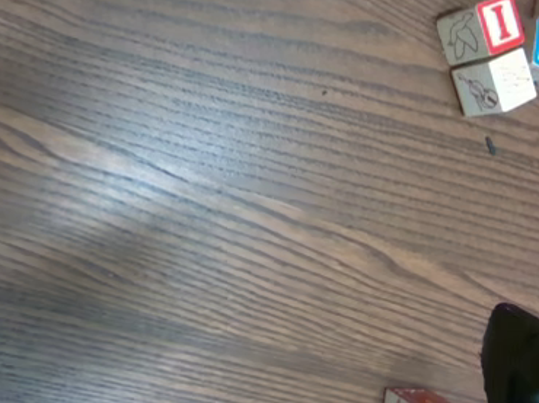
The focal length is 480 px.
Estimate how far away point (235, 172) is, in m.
0.24
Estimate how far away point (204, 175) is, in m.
0.24
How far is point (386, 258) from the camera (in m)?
0.27
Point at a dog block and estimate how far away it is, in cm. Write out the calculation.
Pixel: (481, 32)
Edges: (473, 7), (489, 56)
Size in pixels = sqrt((489 - 473)^2 + (56 - 7)^2) = 52 px
Physical size: about 2.8 cm
Depth = focal length * physical size / size in pixels = 480 * 2.8 / 52 = 25.8 cm
